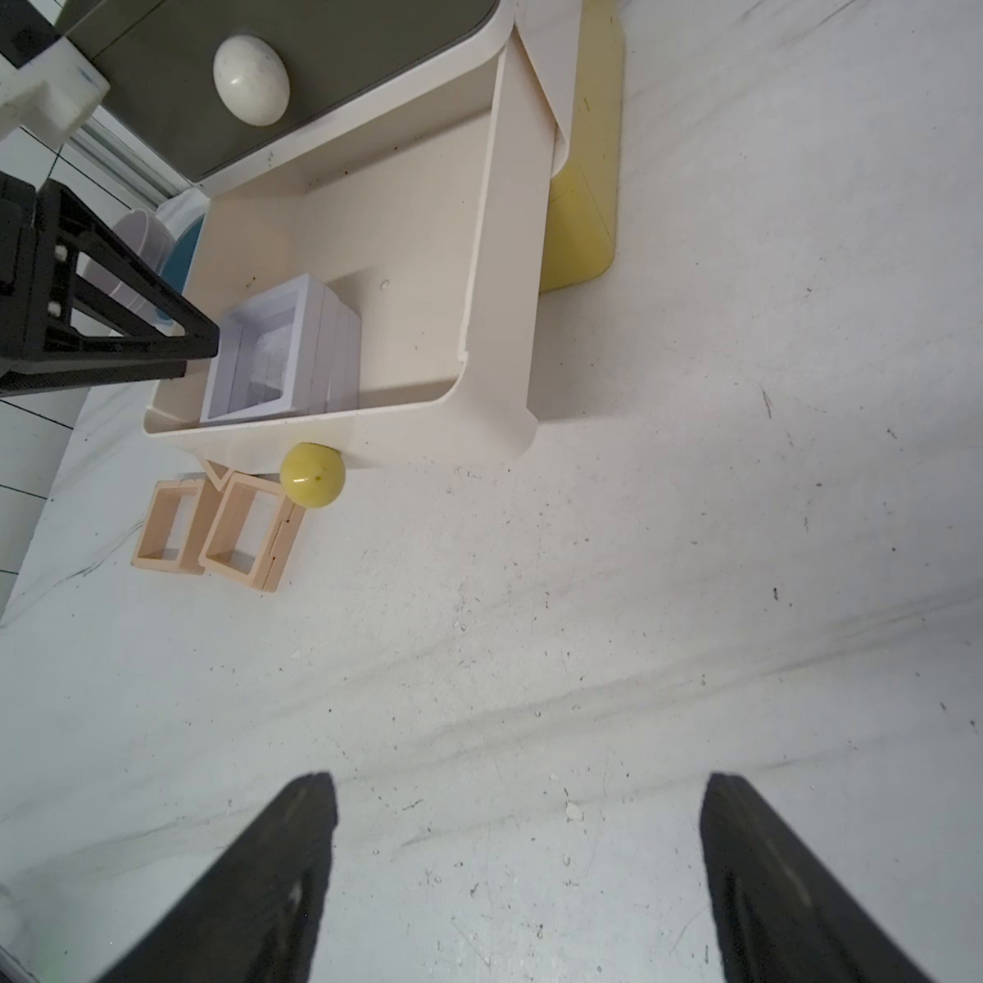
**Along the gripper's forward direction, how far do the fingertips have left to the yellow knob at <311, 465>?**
6.5 in.

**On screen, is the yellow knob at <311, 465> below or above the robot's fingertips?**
Above.

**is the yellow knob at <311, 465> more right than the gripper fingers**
No.

